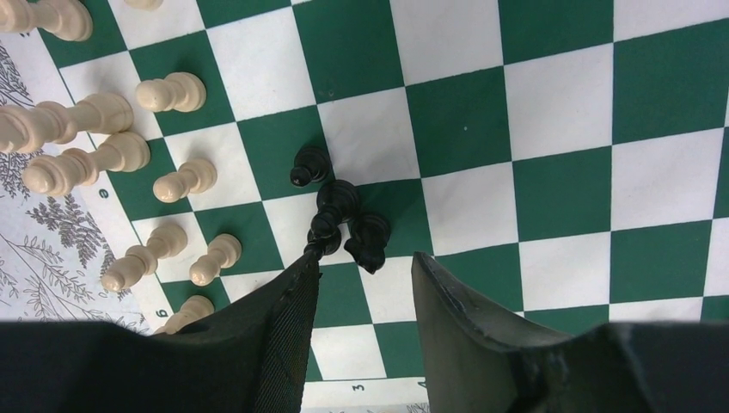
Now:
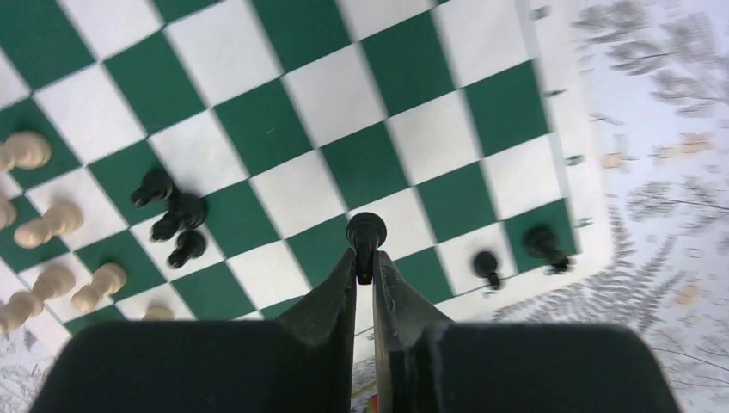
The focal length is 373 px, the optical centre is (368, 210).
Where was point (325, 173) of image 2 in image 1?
[509, 191]
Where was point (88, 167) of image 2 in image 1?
[237, 124]
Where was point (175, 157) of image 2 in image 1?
[342, 134]
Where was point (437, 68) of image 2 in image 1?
[701, 96]
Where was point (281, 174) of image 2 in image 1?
[457, 181]
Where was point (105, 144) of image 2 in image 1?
[266, 103]
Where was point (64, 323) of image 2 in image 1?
[161, 283]
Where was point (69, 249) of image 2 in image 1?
[191, 209]
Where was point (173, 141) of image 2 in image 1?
[345, 116]
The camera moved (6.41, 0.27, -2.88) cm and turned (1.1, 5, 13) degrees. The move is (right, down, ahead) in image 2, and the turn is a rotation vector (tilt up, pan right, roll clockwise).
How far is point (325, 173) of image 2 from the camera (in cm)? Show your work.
In image 1: (509, 191)
Lens distortion: small
With the camera's turn undone = (509, 191) rotated by (-1.1, -5, -13) degrees = (466, 172)
Disparity in x = 466 - 325 = 141 px
Pixels from centre = 466 - 368 = 98 px
Depth = (focal length * move right - pixels from centre * move ahead) / disparity = (373 * 6.41 - 98 * (-2.88)) / 141 = (2390.93 - (-282.24)) / 141 = 2673.17 / 141 = 19.0 cm
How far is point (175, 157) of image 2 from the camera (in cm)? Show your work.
In image 1: (342, 134)
Lens distortion: small
With the camera's turn undone = (342, 134) rotated by (-1.1, -5, -13) degrees = (294, 152)
Disparity in x = 294 - 175 = 119 px
Pixels from centre = 294 - 368 = -74 px
Depth = (focal length * move right - pixels from centre * move ahead) / disparity = (373 * 6.41 - (-74) * (-2.88)) / 119 = (2390.93 - 213.12) / 119 = 2177.81 / 119 = 18.3 cm
